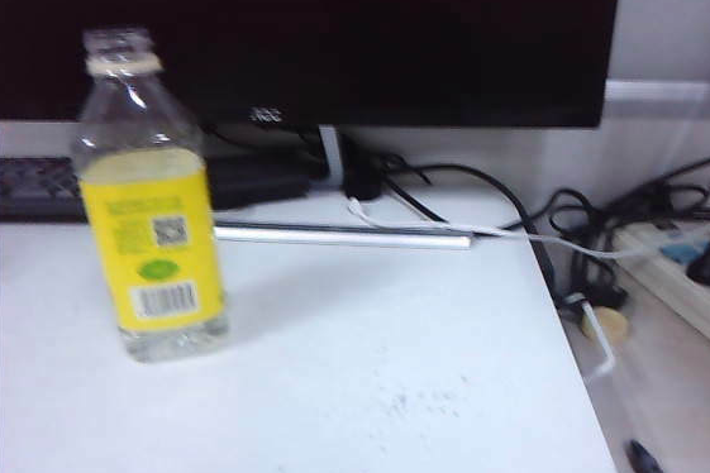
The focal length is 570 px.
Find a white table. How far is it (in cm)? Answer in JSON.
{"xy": [413, 381], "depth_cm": 30.8}
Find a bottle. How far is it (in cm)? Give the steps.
Location: (144, 204)
Endpoints: (121, 29), (166, 358)
Size in pixels = √((166 − 121)² + (358 − 29)²) = 332 px
Physical size ≈ 16.9 cm
Distance = focal length × physical size / size in pixels = 570 × 16.9 / 332 = 29.0 cm
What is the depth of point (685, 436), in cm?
34.5
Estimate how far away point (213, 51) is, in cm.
45.4
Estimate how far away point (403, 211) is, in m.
0.528
